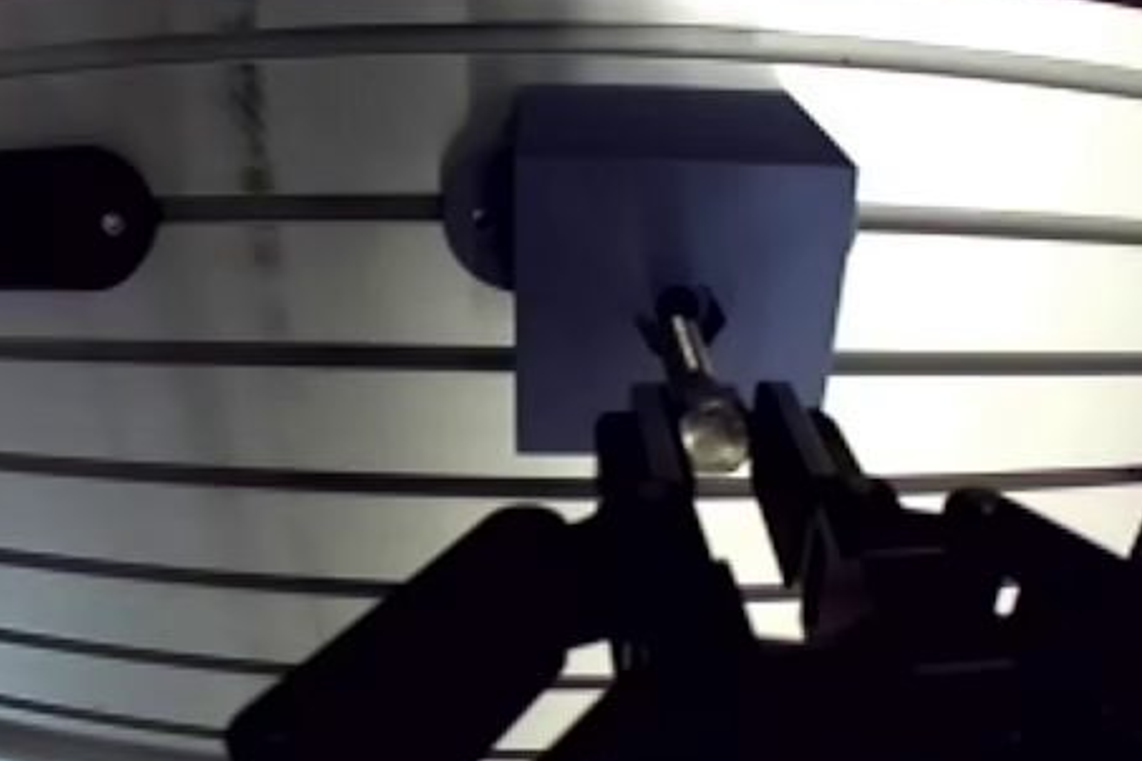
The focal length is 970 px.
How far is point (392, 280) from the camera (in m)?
0.290
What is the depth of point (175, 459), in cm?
32.3
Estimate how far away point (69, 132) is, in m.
0.267
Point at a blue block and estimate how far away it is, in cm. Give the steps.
Position in the image: (679, 185)
Edges: (513, 269), (843, 269)
Size in the image = 843 - 513 = 330 px
True size: about 7.4 cm
Depth = focal length * true size / size in the image = 970 * 7.4 / 330 = 21.8 cm
